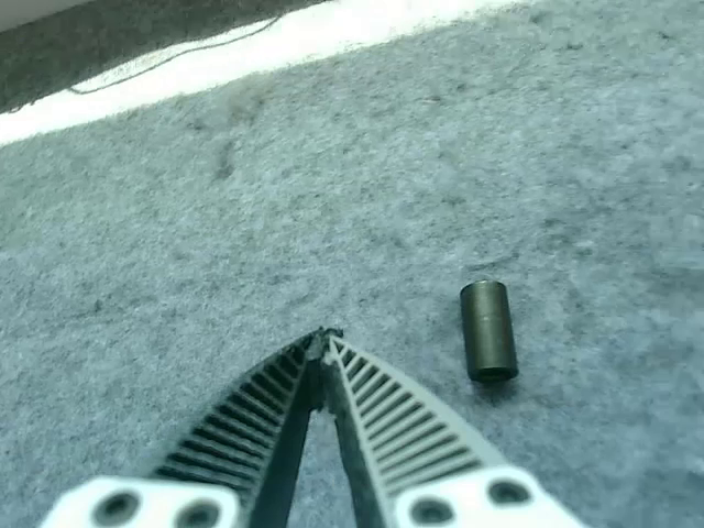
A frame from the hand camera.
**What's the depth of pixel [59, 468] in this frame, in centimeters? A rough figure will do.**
roughly 21 cm

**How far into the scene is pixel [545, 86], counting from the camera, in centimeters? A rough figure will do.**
roughly 25 cm

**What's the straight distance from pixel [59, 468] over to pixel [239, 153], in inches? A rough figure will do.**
roughly 7 in

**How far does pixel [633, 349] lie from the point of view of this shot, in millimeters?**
roughly 179 mm

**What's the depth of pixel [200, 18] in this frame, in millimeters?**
roughly 355 mm

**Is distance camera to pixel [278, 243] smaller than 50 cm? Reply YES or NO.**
YES

